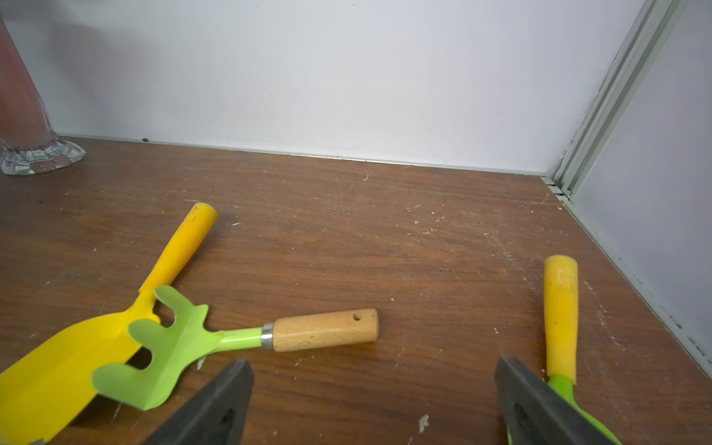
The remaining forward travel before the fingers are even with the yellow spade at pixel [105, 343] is 0.07m.
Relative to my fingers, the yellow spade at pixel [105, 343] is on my left.
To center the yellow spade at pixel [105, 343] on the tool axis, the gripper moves 0.21m to the left and 0.08m down.
